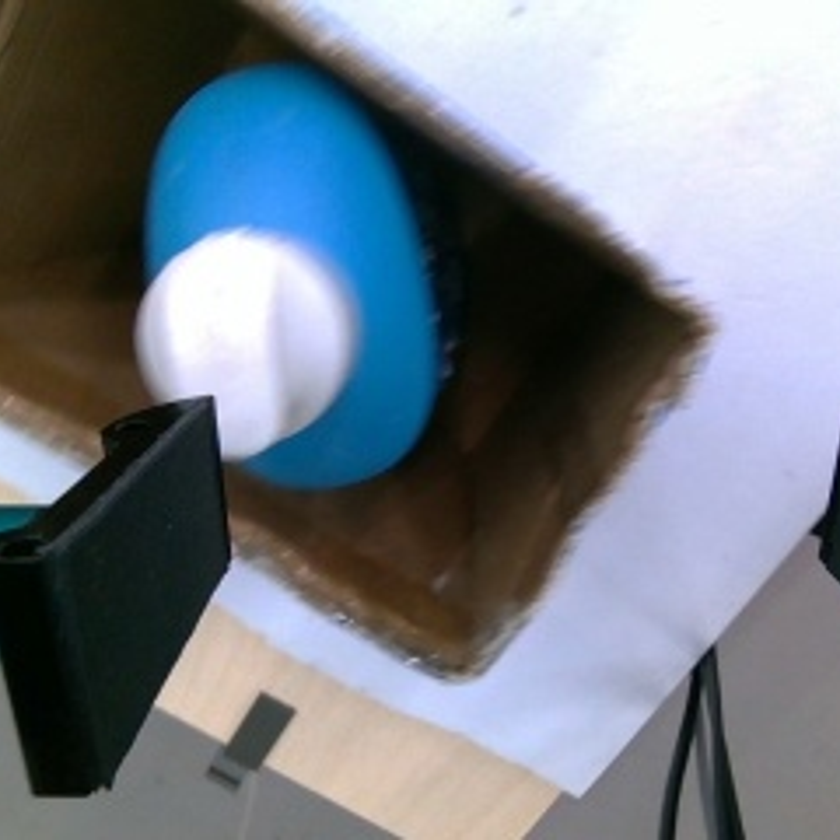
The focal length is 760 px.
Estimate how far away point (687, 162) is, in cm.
28.9
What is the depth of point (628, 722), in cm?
35.9
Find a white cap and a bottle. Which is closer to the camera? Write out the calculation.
White cap: at (243, 344), depth ≈ 10.8 cm
Bottle: at (302, 211), depth ≈ 13.0 cm
Comparison: 10.8 < 13.0
Closer to the camera: white cap
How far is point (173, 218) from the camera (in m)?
0.136
